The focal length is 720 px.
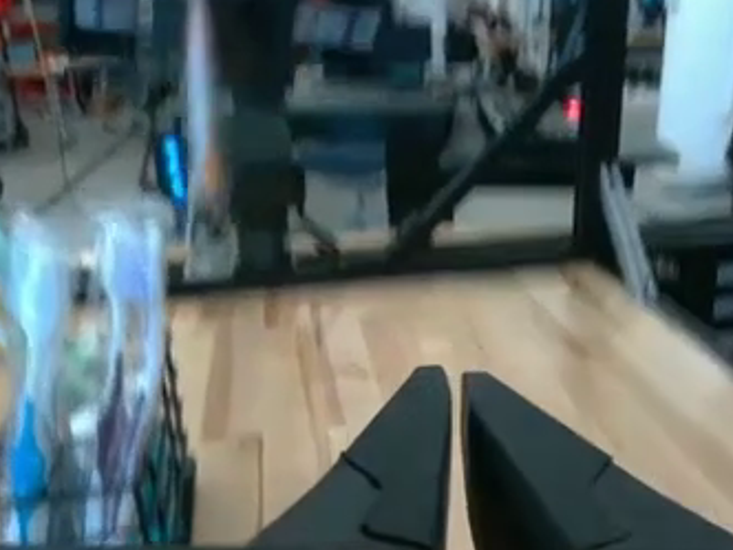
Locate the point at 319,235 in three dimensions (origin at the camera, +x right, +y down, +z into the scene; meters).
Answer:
(-0.058, -0.049, 0.896)

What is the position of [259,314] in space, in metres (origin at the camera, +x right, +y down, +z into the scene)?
(-0.112, 0.042, 0.761)

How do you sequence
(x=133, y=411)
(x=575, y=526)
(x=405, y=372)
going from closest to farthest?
(x=575, y=526) < (x=133, y=411) < (x=405, y=372)

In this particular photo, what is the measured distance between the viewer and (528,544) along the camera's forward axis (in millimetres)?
72

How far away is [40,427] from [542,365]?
444 millimetres

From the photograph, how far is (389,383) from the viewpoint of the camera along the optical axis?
61.1 centimetres

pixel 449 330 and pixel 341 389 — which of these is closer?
pixel 341 389

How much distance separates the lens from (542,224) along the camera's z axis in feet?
3.138

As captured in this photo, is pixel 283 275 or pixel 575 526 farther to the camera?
pixel 283 275

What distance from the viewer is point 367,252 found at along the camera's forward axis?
2.844ft

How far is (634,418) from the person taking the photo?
21.49 inches

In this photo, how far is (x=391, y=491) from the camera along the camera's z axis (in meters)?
0.067

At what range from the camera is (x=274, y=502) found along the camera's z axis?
1.531 feet

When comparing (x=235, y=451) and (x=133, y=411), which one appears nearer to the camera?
(x=133, y=411)

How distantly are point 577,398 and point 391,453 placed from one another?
536 millimetres

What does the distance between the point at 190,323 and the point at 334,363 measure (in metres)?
0.179

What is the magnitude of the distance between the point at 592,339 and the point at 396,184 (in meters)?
0.689

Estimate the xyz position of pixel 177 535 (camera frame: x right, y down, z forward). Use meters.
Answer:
(-0.105, 0.145, 0.399)

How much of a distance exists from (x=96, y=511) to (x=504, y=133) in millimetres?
642

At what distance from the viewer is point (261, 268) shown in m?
0.827

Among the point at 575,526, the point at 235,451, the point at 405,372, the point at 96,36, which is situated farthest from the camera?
the point at 405,372

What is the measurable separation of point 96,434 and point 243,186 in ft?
1.564

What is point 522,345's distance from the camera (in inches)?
26.31
